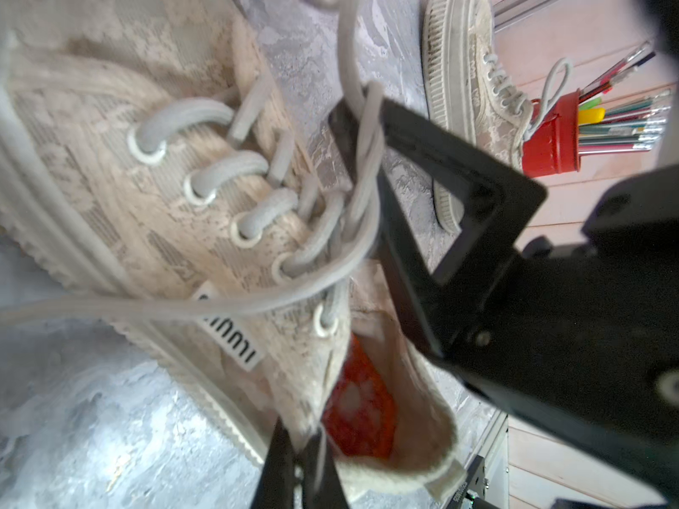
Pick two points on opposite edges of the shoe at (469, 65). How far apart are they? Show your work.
True span ~ 13.7 cm
Edges: (422, 38), (548, 111)
Apparent span = sqrt((548 - 422)**2 + (111 - 38)**2) = 146 px
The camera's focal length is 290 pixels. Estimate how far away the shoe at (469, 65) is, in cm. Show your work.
Distance from the camera = focal length * true span / apparent span = 290 * 13.7 / 146 = 27.2 cm
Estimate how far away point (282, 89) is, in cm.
16.9
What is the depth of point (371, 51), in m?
0.237
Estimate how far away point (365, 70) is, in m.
0.230
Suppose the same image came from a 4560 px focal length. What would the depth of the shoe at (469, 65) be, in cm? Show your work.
Distance from the camera = focal length * true span / apparent span = 4560 * 13.7 / 146 = 427.9 cm
